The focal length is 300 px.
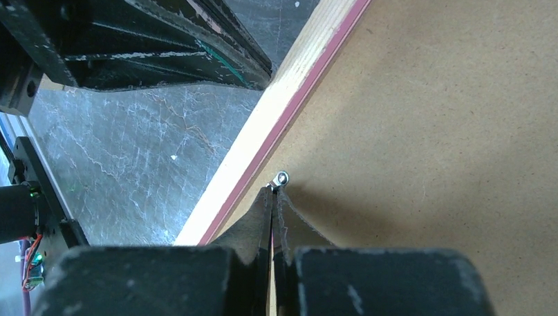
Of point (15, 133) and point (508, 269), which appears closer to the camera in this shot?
point (508, 269)

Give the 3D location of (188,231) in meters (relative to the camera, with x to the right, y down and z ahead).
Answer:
(-0.055, 0.045, 0.181)

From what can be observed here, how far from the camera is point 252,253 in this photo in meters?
0.070

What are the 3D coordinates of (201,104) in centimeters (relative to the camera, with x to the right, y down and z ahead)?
(-5.2, -3.6, 19.9)

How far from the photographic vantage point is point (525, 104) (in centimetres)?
9.9

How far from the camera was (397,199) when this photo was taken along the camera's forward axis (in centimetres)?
12.3

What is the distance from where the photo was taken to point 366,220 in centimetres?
13.0

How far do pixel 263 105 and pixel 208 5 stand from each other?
5.2cm

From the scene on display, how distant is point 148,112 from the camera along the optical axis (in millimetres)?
232

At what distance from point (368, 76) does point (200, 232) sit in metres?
0.125

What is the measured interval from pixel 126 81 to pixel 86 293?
0.117 metres

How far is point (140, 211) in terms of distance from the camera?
24.4cm

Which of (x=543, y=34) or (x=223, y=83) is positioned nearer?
(x=543, y=34)

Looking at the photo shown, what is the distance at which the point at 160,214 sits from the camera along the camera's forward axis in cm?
22.8

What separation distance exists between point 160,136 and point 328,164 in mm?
142

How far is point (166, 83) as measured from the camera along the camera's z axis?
0.133m

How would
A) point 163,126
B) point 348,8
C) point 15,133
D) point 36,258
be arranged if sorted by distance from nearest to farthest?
point 348,8 → point 163,126 → point 36,258 → point 15,133

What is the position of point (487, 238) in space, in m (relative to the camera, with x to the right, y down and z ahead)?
(0.074, 0.029, 0.106)

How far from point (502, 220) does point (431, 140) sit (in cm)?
3.6

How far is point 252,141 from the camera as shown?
0.151 metres

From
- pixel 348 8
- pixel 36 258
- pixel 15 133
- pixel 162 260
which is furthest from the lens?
pixel 15 133

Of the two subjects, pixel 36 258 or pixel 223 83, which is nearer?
pixel 223 83

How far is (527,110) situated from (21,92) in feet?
0.576
